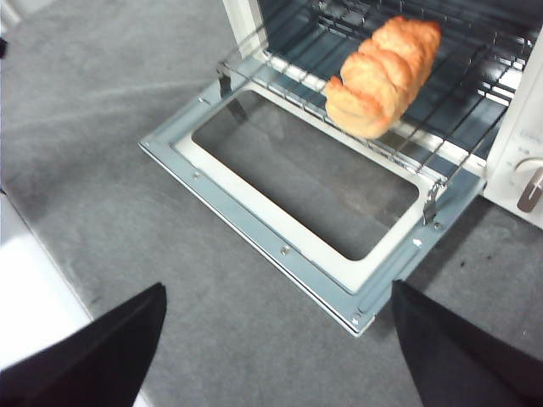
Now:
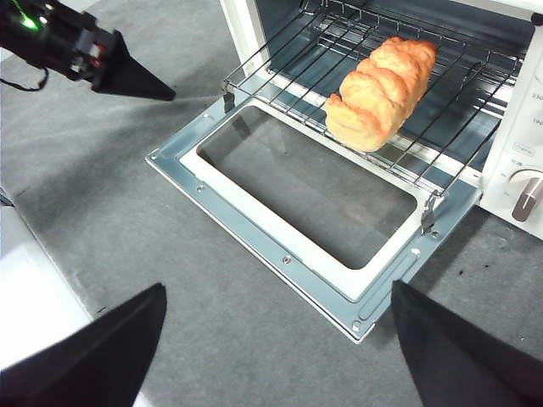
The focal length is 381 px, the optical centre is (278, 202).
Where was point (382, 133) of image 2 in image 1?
[384, 119]
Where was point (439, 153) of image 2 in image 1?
[442, 140]
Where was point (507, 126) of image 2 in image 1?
[515, 113]
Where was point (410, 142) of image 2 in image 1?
[412, 128]
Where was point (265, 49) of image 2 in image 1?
[263, 29]
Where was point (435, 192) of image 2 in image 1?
[438, 181]
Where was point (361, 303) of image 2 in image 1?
[360, 296]
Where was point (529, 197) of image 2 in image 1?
[536, 188]
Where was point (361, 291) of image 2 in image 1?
[361, 283]
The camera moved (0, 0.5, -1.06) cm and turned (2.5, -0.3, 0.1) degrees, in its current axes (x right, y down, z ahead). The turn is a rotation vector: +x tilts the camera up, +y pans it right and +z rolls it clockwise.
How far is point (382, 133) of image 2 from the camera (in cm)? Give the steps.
In image 1: (384, 119)
Lens distortion: small
Without the rotation = (384, 119) rotated by (-2.5, 0.3, -0.1) degrees = (385, 136)
Disparity in x = 385 - 382 = 3 px, too small to triangulate
Depth by eye ≈ 31.1 cm
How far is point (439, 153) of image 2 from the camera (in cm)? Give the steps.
In image 1: (442, 140)
Lens distortion: small
Without the rotation = (442, 140) rotated by (-2.5, 0.3, -0.1) degrees = (443, 157)
Disparity in x = 443 - 439 = 4 px, too small to triangulate
Depth by eye ≈ 32.3 cm
